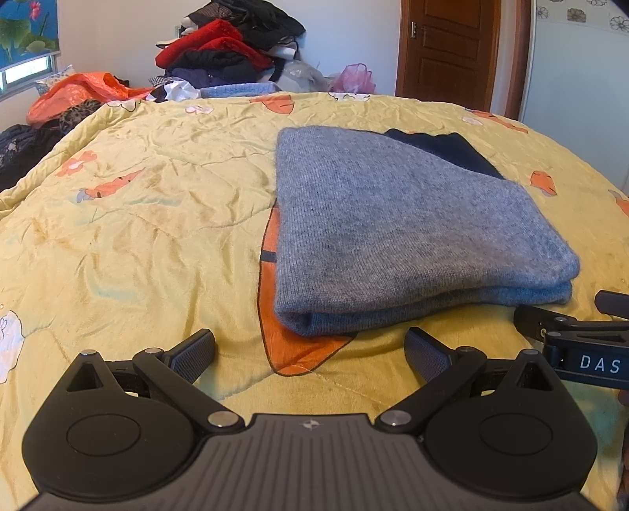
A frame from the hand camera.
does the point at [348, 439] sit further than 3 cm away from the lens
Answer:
Yes
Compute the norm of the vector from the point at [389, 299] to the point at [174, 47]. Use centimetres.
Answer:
194.7 cm
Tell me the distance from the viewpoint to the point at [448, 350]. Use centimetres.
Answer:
10.0 cm
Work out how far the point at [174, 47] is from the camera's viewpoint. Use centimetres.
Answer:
128.8 cm
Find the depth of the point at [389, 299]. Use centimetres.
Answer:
14.0 cm
